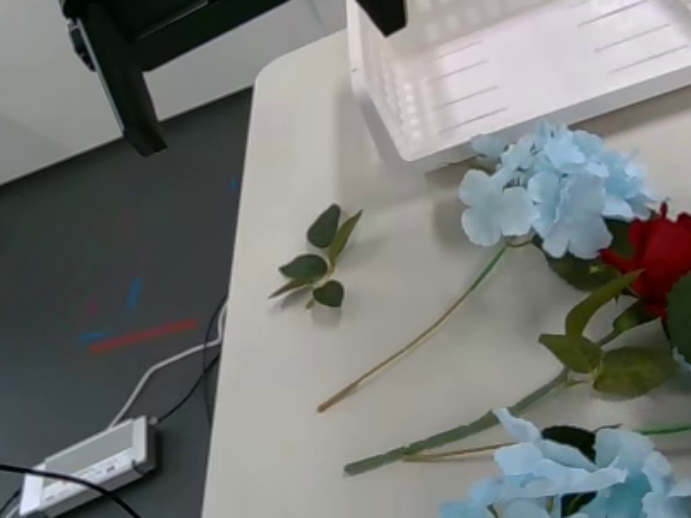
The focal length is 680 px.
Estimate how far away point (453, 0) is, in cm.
82.0
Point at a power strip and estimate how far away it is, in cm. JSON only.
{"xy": [93, 465], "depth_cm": 157.5}
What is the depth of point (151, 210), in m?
2.402
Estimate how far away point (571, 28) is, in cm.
76.2
